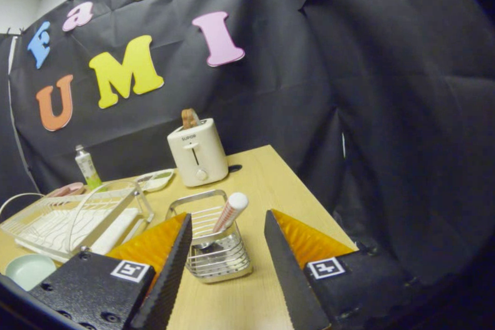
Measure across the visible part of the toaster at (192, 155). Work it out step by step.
Physical size ≈ 12.8 cm
Endpoints: (175, 162), (222, 145)
Size in the image = √((222 - 175)² + (162 - 145)²) = 50 px
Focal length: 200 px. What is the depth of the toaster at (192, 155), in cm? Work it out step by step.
Distance from the camera = focal length × physical size / size in the image = 200 × 12.8 / 50 = 51.2 cm
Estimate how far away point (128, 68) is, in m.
0.765
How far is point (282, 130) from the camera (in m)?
0.821
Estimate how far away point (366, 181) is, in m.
0.654
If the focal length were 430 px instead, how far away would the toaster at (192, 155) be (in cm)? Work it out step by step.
Distance from the camera = focal length × physical size / size in the image = 430 × 12.8 / 50 = 110.1 cm
